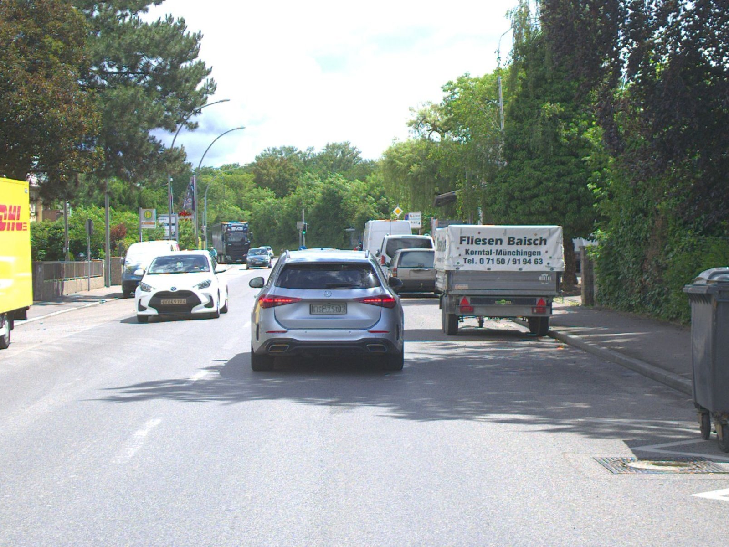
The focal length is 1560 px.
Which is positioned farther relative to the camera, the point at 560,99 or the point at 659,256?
the point at 560,99

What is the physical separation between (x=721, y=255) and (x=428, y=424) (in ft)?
34.6

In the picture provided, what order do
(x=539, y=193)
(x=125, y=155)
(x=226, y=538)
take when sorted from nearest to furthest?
(x=226, y=538) → (x=539, y=193) → (x=125, y=155)

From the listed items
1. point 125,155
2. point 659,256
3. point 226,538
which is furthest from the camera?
point 125,155

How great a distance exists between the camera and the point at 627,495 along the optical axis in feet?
31.6

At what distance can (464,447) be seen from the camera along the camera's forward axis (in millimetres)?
11808

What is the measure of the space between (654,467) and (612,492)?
120cm

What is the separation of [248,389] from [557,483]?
6865 millimetres

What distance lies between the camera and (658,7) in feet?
70.7

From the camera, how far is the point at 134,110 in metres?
47.1

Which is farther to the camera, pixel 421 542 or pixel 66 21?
pixel 66 21

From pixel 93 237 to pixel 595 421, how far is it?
2516 inches

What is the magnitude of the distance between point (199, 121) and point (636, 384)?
34.7 m

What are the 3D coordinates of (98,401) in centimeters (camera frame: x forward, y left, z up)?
(1539, 262, -126)

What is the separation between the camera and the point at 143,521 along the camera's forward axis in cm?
868

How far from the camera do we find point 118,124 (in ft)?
147

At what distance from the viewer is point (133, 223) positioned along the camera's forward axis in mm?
71752

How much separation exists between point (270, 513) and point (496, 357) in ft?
41.2

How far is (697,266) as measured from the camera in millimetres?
24754

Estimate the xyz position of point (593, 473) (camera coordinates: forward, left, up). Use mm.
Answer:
(10504, -1538, -1336)

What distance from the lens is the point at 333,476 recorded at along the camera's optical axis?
10283 millimetres

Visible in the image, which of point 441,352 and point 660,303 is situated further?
point 660,303

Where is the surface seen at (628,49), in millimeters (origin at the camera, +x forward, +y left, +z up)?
(20953, -3544, 2977)
